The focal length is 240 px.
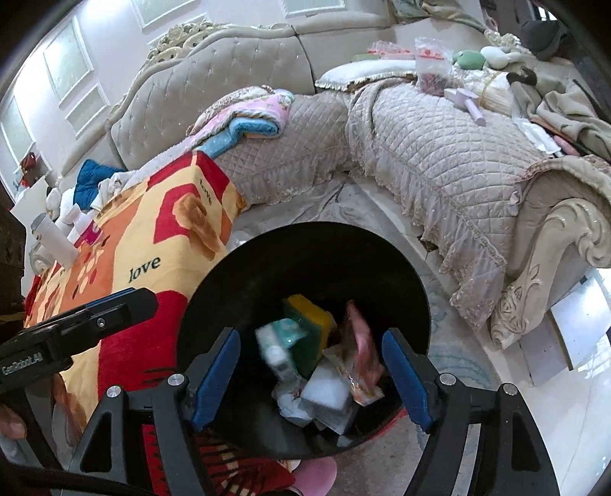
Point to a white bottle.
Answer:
(53, 238)

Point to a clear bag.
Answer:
(429, 64)

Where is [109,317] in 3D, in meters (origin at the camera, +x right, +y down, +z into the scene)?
(-0.105, 0.024, 0.091)

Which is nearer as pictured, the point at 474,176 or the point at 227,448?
the point at 227,448

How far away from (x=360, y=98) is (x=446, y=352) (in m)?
1.01

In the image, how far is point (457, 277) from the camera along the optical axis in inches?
21.85

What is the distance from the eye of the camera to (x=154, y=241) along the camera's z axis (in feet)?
0.84

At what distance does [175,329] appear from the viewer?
0.18 metres

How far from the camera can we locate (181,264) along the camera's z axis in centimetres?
23.0

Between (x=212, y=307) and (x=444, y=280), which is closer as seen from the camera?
(x=212, y=307)

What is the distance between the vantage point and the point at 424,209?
63.7 cm

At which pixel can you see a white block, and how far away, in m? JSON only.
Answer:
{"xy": [328, 389], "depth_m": 0.254}

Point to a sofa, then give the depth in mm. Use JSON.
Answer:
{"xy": [439, 153], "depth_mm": 466}

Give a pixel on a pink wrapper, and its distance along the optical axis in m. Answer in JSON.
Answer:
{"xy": [362, 343], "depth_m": 0.235}

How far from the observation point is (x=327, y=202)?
1013mm

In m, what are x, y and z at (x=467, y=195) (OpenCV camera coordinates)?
(0.355, -0.167, 0.416)

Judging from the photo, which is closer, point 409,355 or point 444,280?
point 409,355

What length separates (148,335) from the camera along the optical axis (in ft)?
0.56

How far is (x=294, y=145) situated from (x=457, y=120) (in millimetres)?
684

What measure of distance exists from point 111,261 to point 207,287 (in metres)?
0.21

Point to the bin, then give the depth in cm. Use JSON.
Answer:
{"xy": [244, 275], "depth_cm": 24.0}

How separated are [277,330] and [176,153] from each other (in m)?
1.18

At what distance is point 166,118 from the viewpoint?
108.2cm
